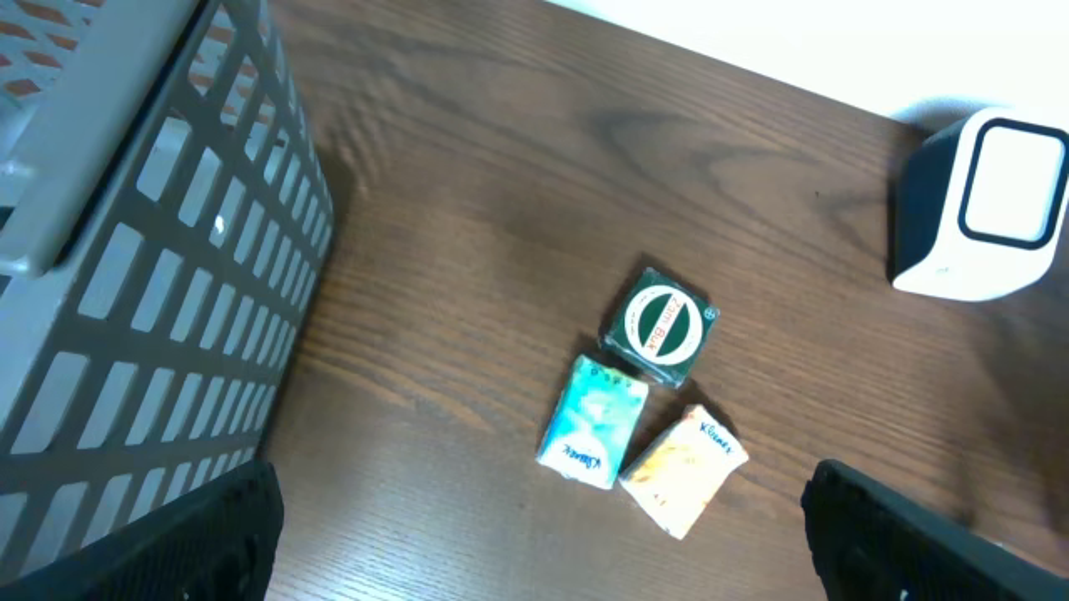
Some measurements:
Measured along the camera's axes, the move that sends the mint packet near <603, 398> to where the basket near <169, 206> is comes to 156 mm left, 93 mm up and 190 mm back.
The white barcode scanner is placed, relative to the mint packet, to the right in this shot.
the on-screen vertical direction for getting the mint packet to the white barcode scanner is up
